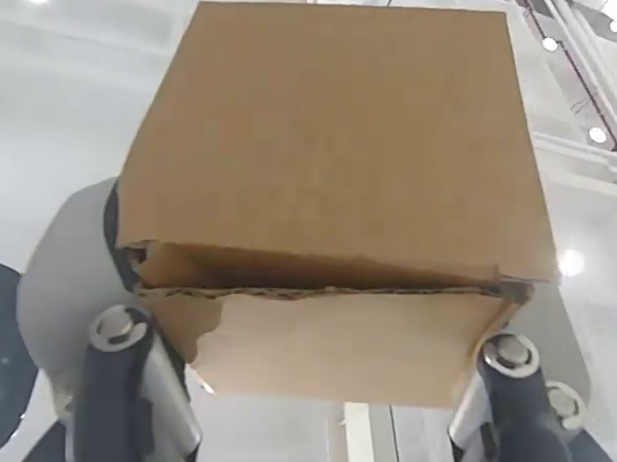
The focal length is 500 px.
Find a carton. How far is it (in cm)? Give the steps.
Location: (335, 190)
Endpoints: (119, 196), (548, 212)
Span in pixels = √((548 − 119)² + (212 − 196)²) = 429 px
True span ≈ 7.7 cm
Depth = focal length × true span / span in pixels = 500 × 7.7 / 429 = 9.0 cm
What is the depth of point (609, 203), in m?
6.60
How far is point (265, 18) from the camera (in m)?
0.12
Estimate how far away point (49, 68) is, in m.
5.28
